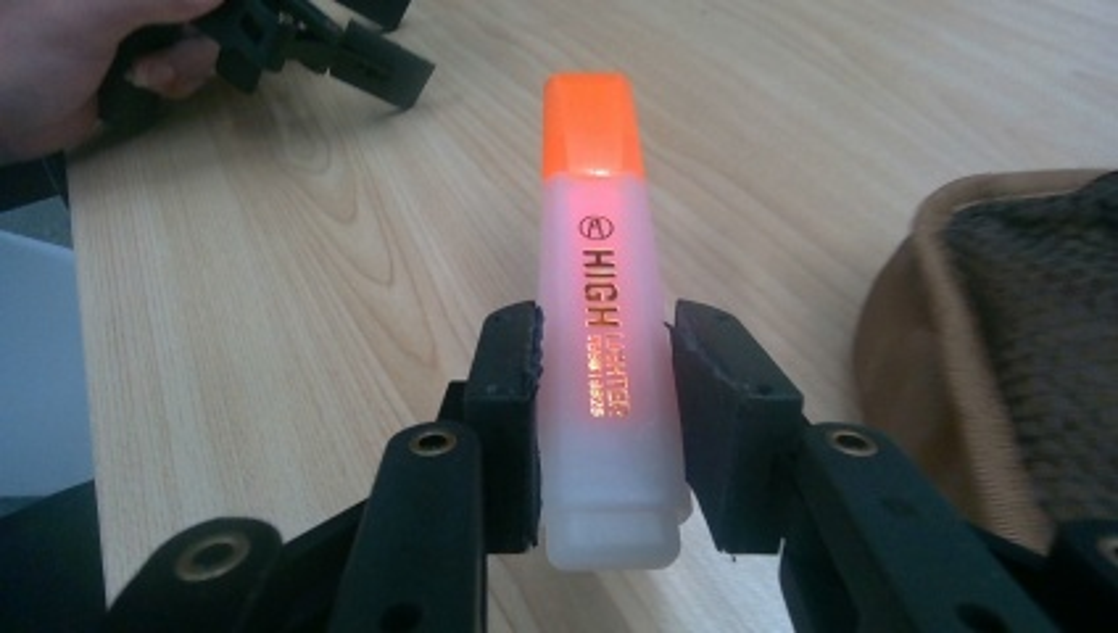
Query: If this photo were flipped left-to-right, on which side would the brown pencil case at (x=987, y=325) appear, right or left?
Result: left
Query: Is the horizontal gap from the brown pencil case at (x=987, y=325) to the left edge bigger than half the image width?
Result: yes
